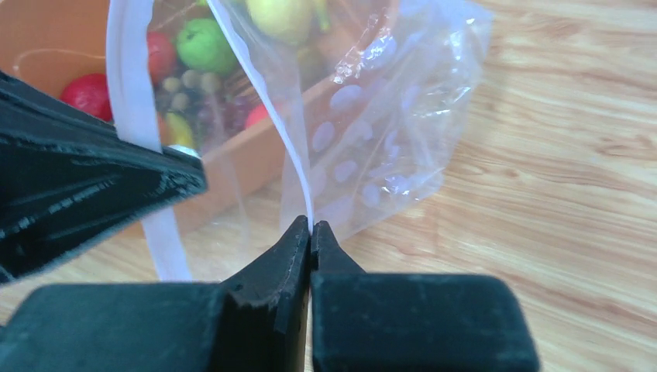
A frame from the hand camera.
Please give distance of point (536, 138) from point (422, 111). Report lengths in centimeters. Round it. Digits only.

13

Please give distance of point (505, 43) from point (120, 153). Report lengths in centimeters. Round it. Digits only.

44

Please give distance of point (462, 173) from point (414, 73). Report lengths in centimeters. Round it. Digits only.

13

What's the distance to point (414, 73) from the camera position (centimeters)? Round it. Digits only.

38

If I'm looking through this camera, how far away is point (462, 173) (centimeters)? Round it. Digits only.

38

Guess how far point (536, 138) is from the lens. Report lengths in centimeters. Round it. Digits only.

37

How far does the camera sit from point (180, 170) (centimeters)? Round it. Digits only.

15

